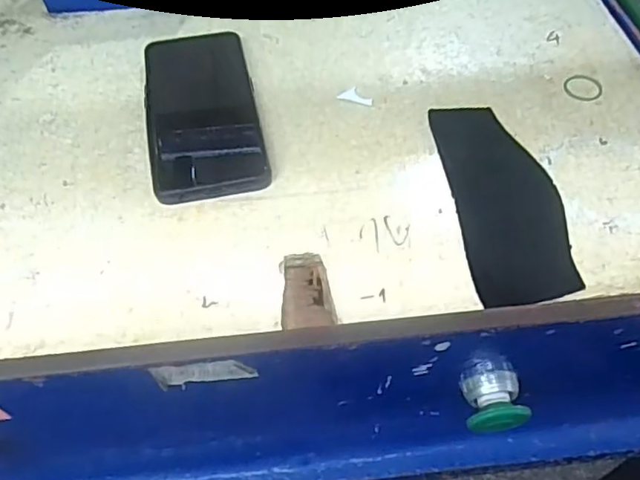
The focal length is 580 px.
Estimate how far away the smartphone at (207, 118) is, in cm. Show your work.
Edges: (190, 37), (214, 198)
True size across the view ~ 11.7 cm
Size in pixels = sqrt((214 - 190)**2 + (198 - 37)**2) = 163 px
Depth = focal length * true size / size in pixels = 580 * 11.7 / 163 = 41.6 cm
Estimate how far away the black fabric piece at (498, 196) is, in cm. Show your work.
Edges: (479, 107), (533, 304)
True size across the view ~ 13.1 cm
Size in pixels = sqrt((533 - 479)**2 + (304 - 107)**2) = 204 px
Depth = focal length * true size / size in pixels = 580 * 13.1 / 204 = 37.2 cm
